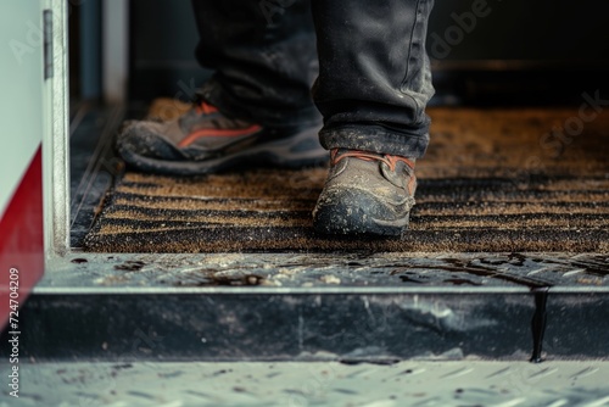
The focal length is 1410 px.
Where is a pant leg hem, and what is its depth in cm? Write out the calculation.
Position in the image: (376, 140)
Endpoints: (319, 135), (426, 144)
Size in the image = √((426 − 319)² + (144 − 135)²) = 107 px
Physical size ≈ 12.3 cm
Distance = focal length × physical size / size in the image = 1410 × 12.3 / 107 = 162.1 cm
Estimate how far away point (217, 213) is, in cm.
167.2
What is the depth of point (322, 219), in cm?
156.3
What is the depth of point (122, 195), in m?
1.755
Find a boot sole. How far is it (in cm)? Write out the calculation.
Position in the image: (355, 216)
Endpoints: (316, 210), (407, 226)
Size in the image = √((407 − 316)² + (226 − 210)²) = 92 px
Physical size ≈ 10.2 cm
Distance = focal length × physical size / size in the image = 1410 × 10.2 / 92 = 156.3 cm
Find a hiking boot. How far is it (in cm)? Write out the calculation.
Position in the image: (214, 143)
Endpoints: (117, 143), (327, 152)
Size in the image = √((327 − 117)² + (152 − 143)²) = 210 px
Physical size ≈ 28.0 cm
Distance = focal length × physical size / size in the image = 1410 × 28.0 / 210 = 188.0 cm
